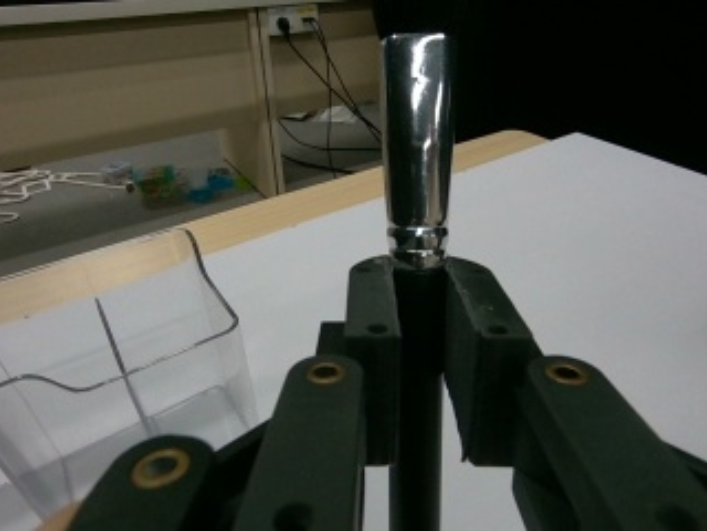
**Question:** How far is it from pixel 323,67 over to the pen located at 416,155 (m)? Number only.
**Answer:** 1.71

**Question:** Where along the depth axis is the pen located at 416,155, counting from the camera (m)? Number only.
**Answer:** 0.09

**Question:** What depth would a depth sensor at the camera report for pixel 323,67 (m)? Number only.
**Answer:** 1.66

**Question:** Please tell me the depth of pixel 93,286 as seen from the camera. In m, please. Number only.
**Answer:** 0.21

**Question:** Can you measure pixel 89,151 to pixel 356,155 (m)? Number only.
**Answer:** 1.08

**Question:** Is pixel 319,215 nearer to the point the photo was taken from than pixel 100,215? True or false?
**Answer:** true

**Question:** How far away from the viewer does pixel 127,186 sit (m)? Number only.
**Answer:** 2.03

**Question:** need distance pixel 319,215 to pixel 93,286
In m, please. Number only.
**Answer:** 0.28

